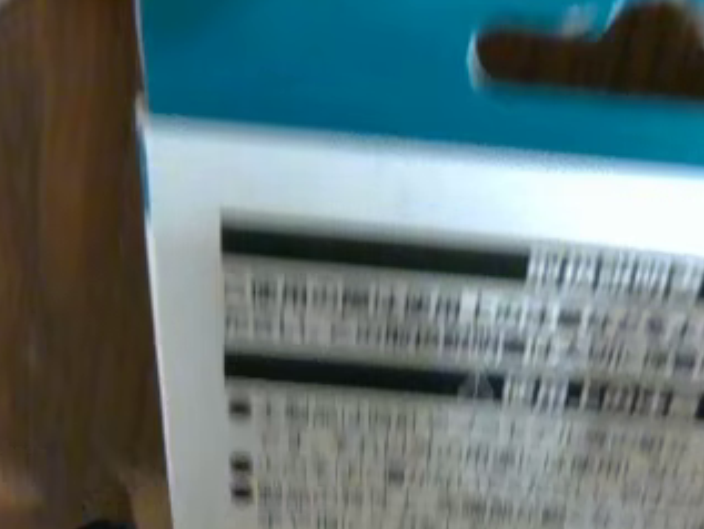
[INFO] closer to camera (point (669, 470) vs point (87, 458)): Point (669, 470)
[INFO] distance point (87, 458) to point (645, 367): 7.5 centimetres
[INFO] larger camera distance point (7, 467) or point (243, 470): Point (7, 467)
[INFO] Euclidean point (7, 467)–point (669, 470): 8.6 centimetres
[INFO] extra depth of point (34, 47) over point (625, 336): 2.7 centimetres
